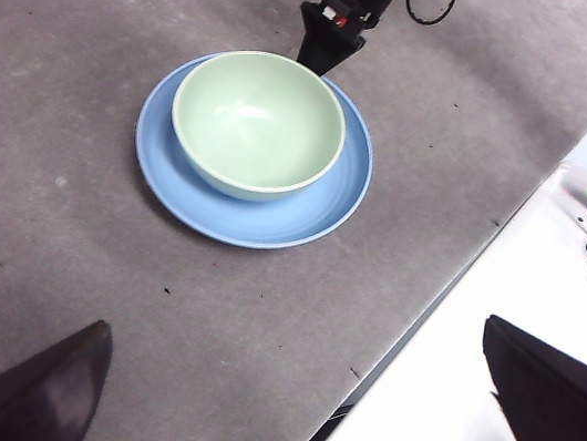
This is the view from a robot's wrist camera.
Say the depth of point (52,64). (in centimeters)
49.9 centimeters

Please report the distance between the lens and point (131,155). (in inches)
17.9 inches

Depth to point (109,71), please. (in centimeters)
50.7 centimeters

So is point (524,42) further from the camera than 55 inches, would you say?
nope

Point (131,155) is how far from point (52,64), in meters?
0.139 meters

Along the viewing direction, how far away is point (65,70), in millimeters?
498 millimeters

